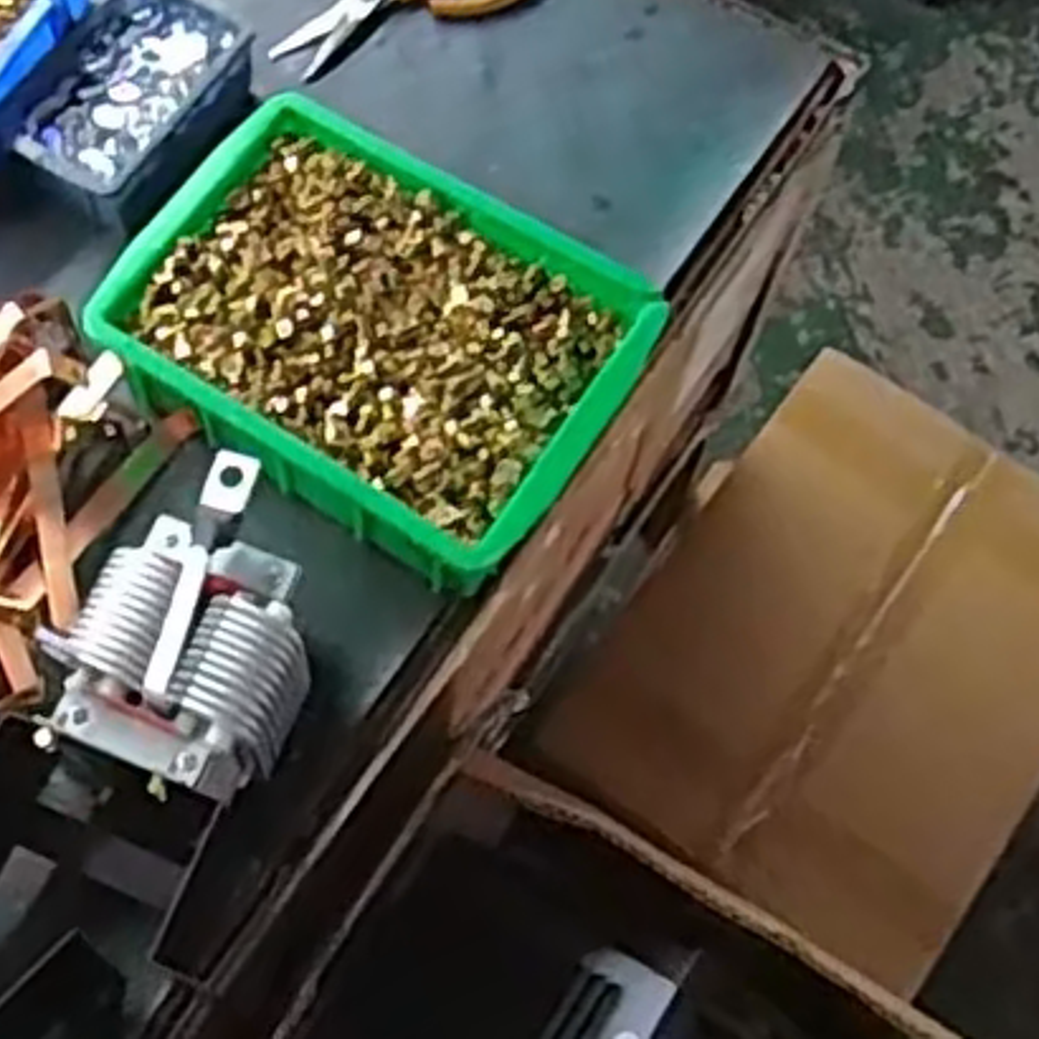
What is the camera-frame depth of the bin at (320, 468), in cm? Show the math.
Edge pixels: (168, 199), (584, 457)
True size parallel to the image plane: about 25.5 cm
Size in the image = sqrt((584 - 168)^2 + (457 - 199)^2) = 490 px
Focal length: about 1430 px
Distance from the camera = focal length * true size / size in the image = 1430 * 25.5 / 490 = 74.4 cm
